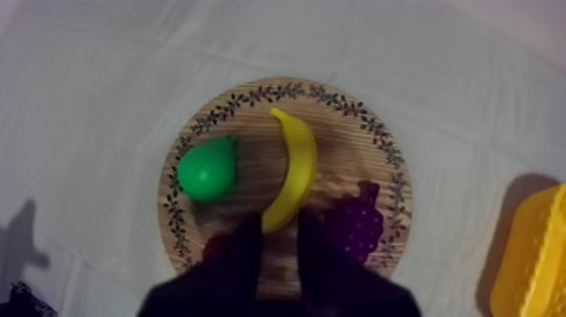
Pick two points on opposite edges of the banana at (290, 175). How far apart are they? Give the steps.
Actual span ~ 11.9 cm
Edge pixels: (287, 222), (295, 117)
Span in pixels = sqrt((295 - 287)**2 + (222 - 117)**2) = 105 px
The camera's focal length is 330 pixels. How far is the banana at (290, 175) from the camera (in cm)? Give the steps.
Depth = focal length * actual span / span in pixels = 330 * 11.9 / 105 = 37.4 cm
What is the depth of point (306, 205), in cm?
38.2
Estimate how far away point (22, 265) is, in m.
0.373
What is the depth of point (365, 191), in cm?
35.0
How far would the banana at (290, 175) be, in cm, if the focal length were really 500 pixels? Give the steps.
Depth = focal length * actual span / span in pixels = 500 * 11.9 / 105 = 56.7 cm
